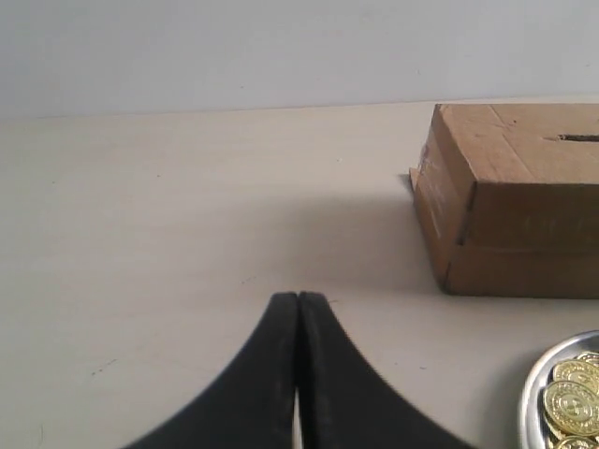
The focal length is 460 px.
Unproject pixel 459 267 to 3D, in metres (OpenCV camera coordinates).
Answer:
(0.118, 0.047, 0.340)

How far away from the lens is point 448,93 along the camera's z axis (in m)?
0.668

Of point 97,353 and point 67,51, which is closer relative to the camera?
point 97,353

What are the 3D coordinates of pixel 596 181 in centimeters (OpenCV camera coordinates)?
(18.9, -1.4, 29.4)

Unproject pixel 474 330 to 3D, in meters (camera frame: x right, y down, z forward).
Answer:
(0.126, 0.090, 0.330)

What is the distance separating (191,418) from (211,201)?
1.352 ft

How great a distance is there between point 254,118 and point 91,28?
228 mm

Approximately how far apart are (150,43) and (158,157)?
0.530 feet

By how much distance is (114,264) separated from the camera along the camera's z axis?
394 mm

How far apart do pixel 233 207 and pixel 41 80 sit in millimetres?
358

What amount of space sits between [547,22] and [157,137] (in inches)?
20.92

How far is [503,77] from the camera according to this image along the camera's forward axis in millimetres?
659

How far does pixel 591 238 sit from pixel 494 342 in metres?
0.097

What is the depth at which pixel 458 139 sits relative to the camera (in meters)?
0.344

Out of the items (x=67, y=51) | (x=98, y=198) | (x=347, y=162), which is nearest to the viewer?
(x=98, y=198)

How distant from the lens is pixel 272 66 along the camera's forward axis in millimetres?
626

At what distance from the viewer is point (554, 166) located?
310 millimetres

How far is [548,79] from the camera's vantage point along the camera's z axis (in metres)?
0.664

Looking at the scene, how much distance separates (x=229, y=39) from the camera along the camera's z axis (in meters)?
0.601

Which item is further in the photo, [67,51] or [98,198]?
[67,51]

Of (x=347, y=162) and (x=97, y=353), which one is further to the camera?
(x=347, y=162)

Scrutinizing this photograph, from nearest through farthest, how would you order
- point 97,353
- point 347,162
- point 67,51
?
1. point 97,353
2. point 347,162
3. point 67,51

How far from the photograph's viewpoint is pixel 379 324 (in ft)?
1.100
